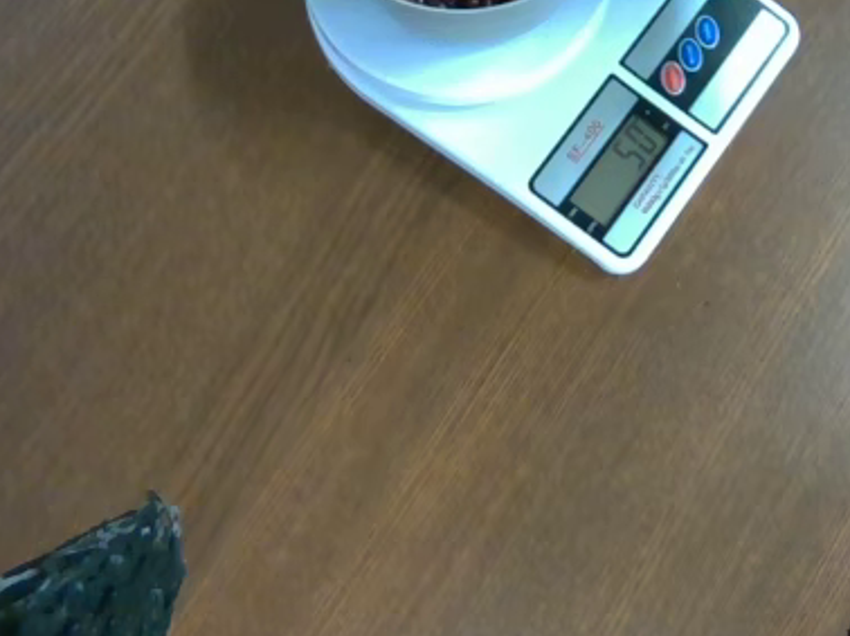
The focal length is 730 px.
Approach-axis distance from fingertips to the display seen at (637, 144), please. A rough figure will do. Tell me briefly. Around 258 mm forward.
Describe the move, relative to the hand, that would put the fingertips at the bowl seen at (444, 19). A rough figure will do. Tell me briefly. 34 mm to the left, 46 mm up and 232 mm forward to get there.
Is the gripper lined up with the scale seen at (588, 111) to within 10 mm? No.
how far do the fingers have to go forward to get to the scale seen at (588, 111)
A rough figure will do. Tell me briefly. 264 mm along the approach axis.
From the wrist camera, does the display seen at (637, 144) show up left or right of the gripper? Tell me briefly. Right, that's it.
